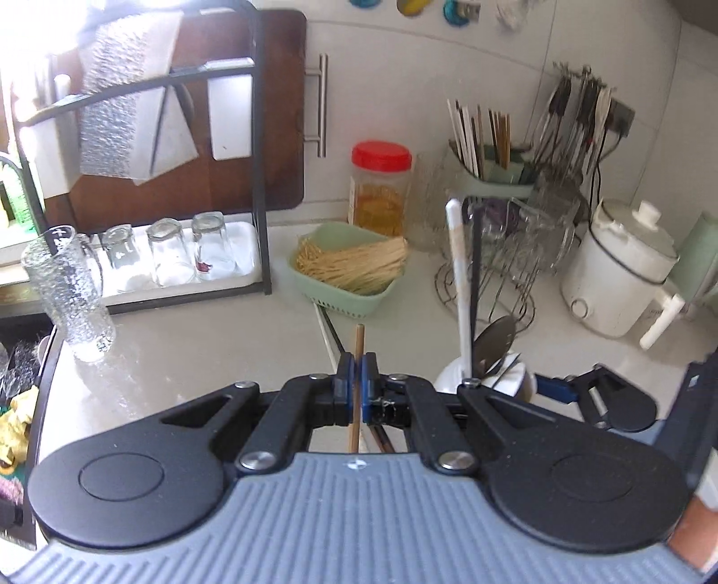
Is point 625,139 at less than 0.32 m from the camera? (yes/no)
no
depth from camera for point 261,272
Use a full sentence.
The camera's distance to point 261,272 comes out to 0.450 m.
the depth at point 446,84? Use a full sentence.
Along the camera's viewing axis, point 446,84 is 0.487 m out.
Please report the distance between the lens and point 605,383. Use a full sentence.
Relative to the camera, point 605,383 sits at a depth of 0.198 m.
